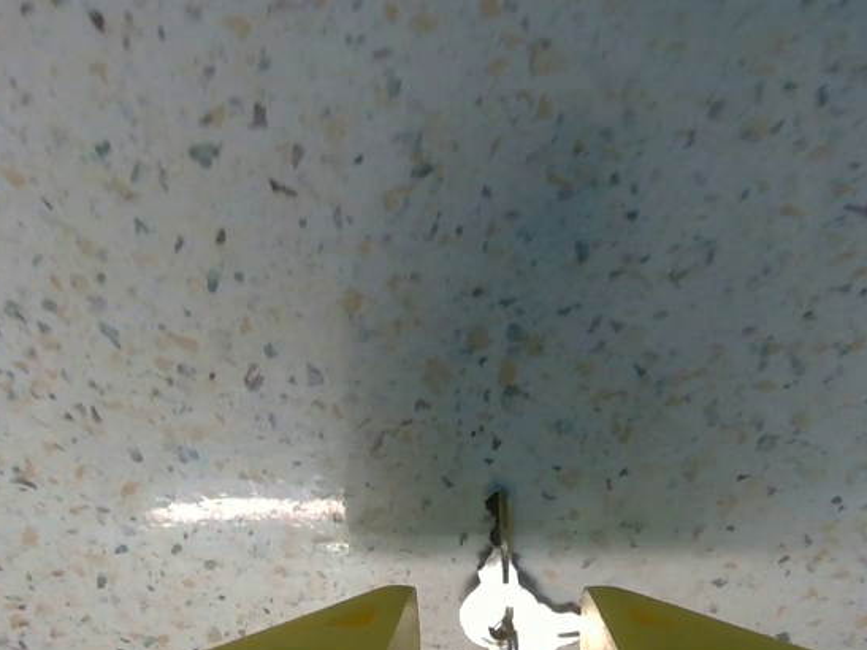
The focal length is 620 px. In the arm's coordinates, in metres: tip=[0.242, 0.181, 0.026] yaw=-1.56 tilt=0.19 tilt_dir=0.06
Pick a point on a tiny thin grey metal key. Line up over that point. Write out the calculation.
Tiny thin grey metal key: at (498, 592)
Where the gripper would land: (499, 558)
Error right in the image ~ 0.000 m
Error up in the image ~ -0.007 m
Image right, in the arm's axes = (cos(yaw), sin(yaw)) = (cos(-1.56), sin(-1.56)) = (0.011, -1.000)
Image up, in the arm's axes = (-sin(yaw), cos(yaw)) = (1.000, 0.011)
Move = error right * image right + error up * image up = 0.000 * (0.011, -1.000) + (-0.007) * (1.000, 0.011) = (-0.007, 0.000) m
Goal = tip + move = (0.242, 0.181) + (-0.007, 0.000) = (0.235, 0.181) m
Length of the move = sqrt((-0.007)**2 + 0.000**2) = 0.007 m
Lined up already (within 0.02 m)? 0.007 < 0.02, so yes
